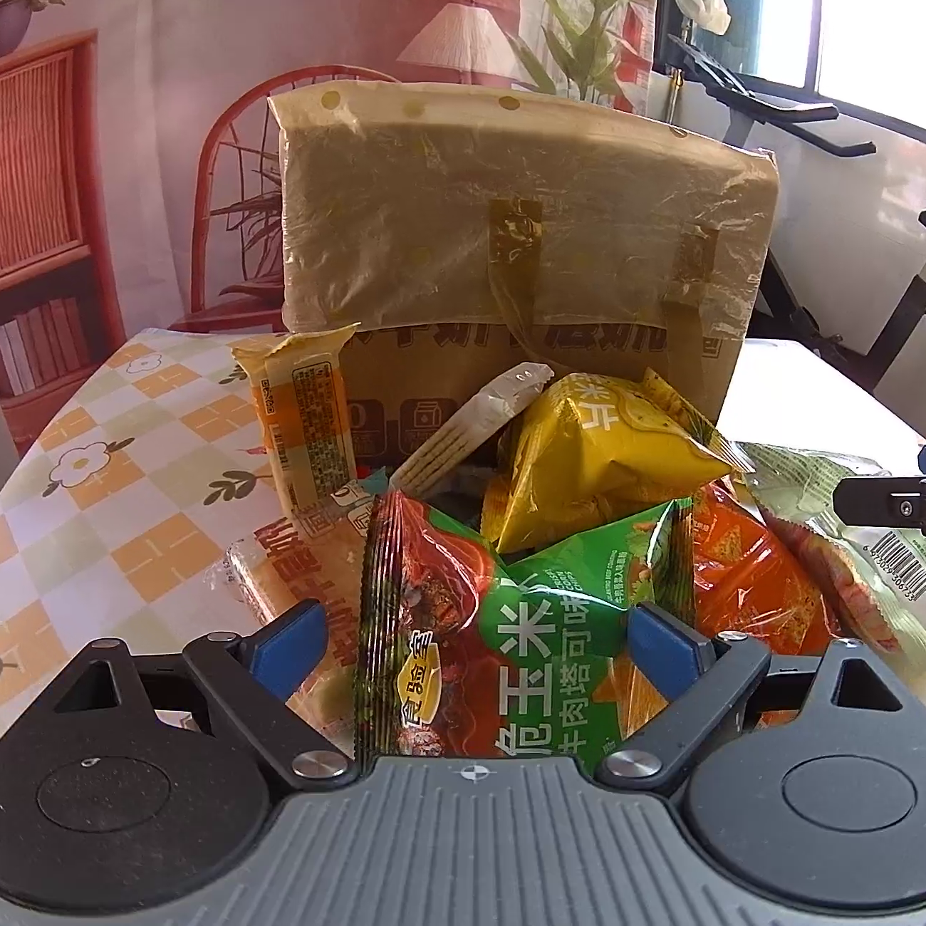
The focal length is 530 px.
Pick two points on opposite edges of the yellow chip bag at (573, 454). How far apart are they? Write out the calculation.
Real span ≈ 11.7 cm
Edge pixels: (487, 486), (695, 411)
Span in pixels = √((695 − 487)² + (486 − 411)²) = 221 px
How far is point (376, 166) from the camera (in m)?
0.227
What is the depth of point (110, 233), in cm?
49.0
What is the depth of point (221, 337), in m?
0.512
